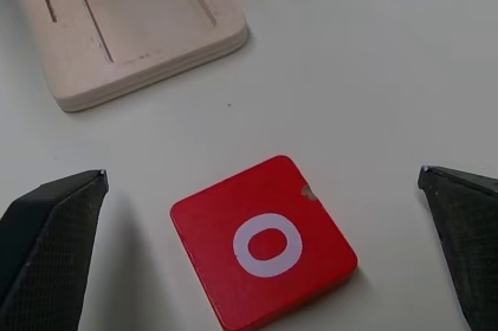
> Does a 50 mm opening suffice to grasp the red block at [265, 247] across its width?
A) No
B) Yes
B
